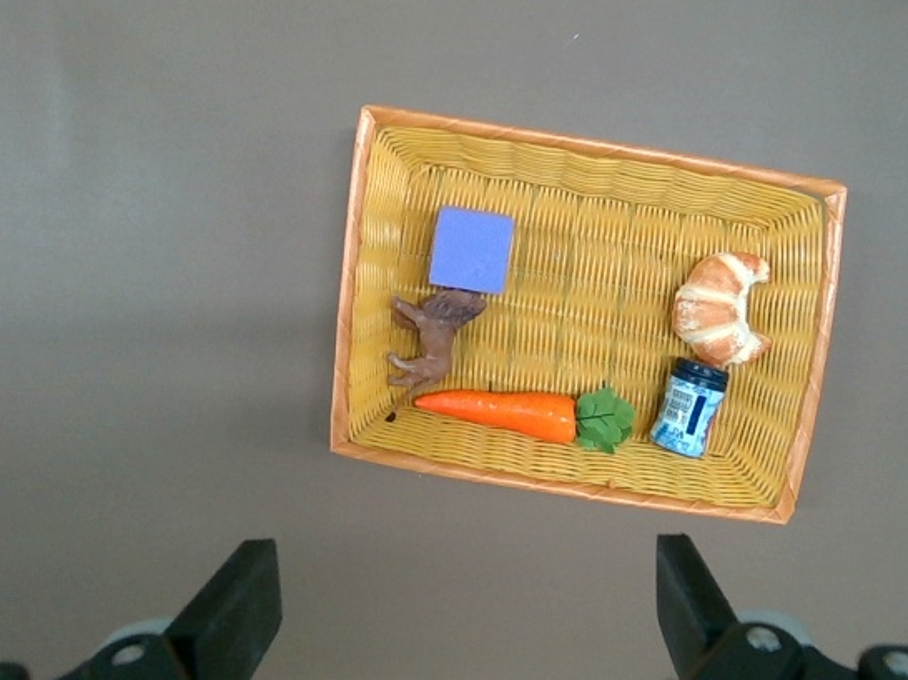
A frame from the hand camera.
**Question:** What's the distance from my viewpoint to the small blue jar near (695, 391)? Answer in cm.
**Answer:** About 54.2 centimetres.

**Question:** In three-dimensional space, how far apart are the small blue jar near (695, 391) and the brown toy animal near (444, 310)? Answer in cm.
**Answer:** About 22.3 centimetres.

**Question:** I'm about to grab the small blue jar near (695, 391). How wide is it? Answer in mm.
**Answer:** About 42 millimetres.

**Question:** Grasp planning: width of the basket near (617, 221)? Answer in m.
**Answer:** About 0.394 metres.

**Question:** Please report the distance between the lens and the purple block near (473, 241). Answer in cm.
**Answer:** About 51.2 centimetres.

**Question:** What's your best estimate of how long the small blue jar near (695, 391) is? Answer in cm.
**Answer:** About 7.8 centimetres.

